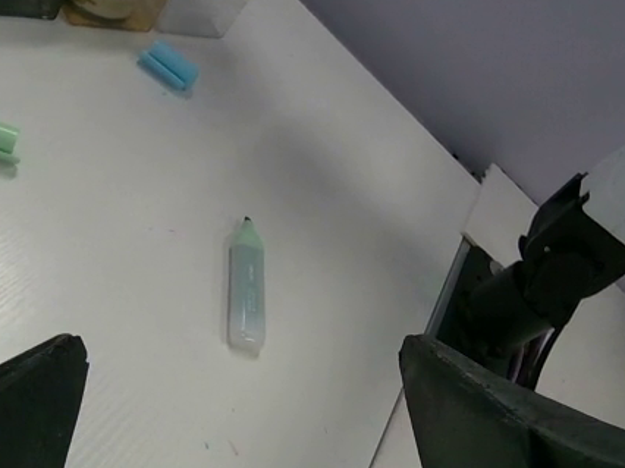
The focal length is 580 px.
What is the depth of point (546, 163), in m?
0.691
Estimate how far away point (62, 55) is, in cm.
40.1
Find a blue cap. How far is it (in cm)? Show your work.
Position in the image: (166, 65)
Edges: (148, 50), (193, 83)
Span in the image = sqrt((193 - 148)^2 + (83 - 50)^2) = 56 px
True span ≈ 4.1 cm
Distance from the camera = focal length * true span / span in the image = 580 * 4.1 / 56 = 42.5 cm
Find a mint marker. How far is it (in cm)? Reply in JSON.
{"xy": [245, 304], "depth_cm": 36.3}
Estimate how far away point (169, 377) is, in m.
0.318
